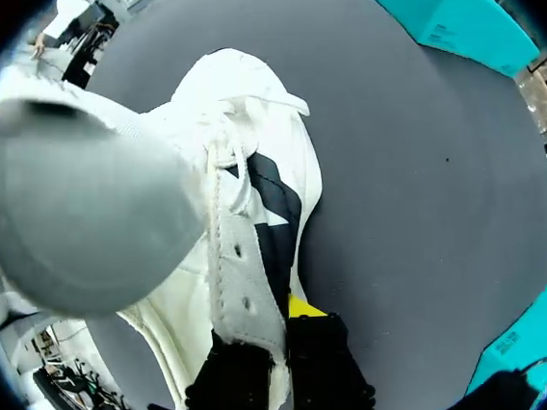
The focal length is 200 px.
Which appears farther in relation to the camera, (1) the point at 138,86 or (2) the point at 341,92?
(1) the point at 138,86

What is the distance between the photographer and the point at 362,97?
159 millimetres

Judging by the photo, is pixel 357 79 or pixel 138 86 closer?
pixel 357 79

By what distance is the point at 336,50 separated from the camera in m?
0.169

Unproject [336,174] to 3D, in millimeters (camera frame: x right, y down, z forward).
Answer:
(51, -25, 158)

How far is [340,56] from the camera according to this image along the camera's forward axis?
167mm

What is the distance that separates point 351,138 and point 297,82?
3.08 inches

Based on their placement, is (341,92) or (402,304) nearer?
(402,304)

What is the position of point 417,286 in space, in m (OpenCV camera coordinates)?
(0.127, 0.070, 0.135)

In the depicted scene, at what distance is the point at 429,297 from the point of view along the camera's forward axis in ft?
0.429

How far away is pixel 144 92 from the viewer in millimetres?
214

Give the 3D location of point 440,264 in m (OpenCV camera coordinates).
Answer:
(0.152, 0.051, 0.132)

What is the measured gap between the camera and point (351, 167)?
156 mm

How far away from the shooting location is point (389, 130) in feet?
0.500

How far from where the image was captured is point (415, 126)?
148 mm

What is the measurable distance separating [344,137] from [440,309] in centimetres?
19.0

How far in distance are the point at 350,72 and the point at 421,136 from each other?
3.71 inches

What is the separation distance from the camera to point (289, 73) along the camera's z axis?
0.572 ft

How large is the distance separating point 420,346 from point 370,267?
0.116m

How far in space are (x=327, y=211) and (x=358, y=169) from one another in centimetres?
4.4

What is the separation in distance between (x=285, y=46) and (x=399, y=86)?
0.131 meters
